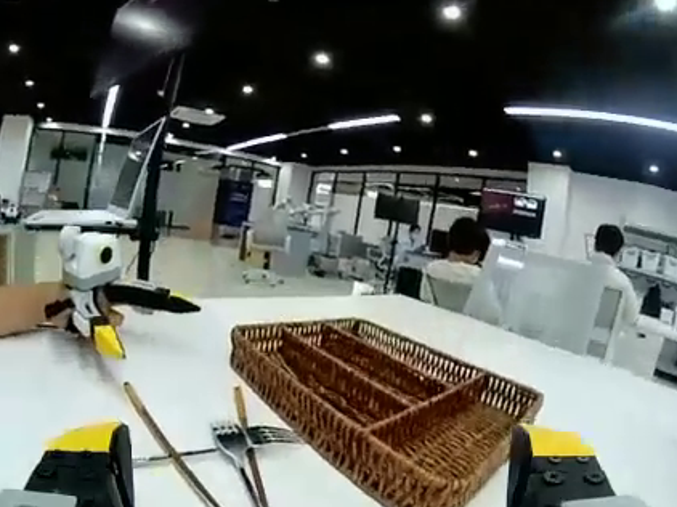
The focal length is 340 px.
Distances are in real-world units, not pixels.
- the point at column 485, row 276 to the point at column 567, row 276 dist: 29.7 centimetres
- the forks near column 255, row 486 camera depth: 21.6 centimetres
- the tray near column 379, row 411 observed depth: 33.4 centimetres
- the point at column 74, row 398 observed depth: 24.6 centimetres
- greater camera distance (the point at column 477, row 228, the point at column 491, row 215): the point at column 491, row 215
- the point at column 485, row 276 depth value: 109.1 centimetres
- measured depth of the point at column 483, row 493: 23.5 centimetres
